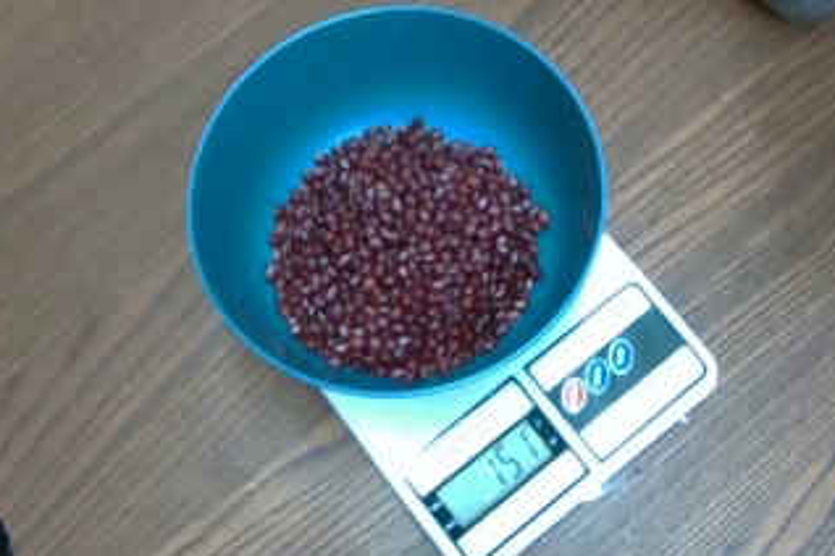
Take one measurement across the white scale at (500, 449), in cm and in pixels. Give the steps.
Real span ≈ 15.2 cm
Edges: (399, 492), (661, 295)
Span in pixels = sqrt((661 - 399)^2 + (492 - 295)^2) = 328 px
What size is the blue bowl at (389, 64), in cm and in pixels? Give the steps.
Real span ≈ 16.7 cm
Edges: (190, 200), (605, 200)
Span in pixels = 605 - 190 = 415 px
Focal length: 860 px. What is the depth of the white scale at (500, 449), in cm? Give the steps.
Distance = focal length * real span / span in pixels = 860 * 15.2 / 328 = 39.9 cm
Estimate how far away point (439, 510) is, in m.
0.380
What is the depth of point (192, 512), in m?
0.403
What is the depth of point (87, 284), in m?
0.444
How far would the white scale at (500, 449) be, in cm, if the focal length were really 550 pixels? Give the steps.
Distance = focal length * real span / span in pixels = 550 * 15.2 / 328 = 25.5 cm
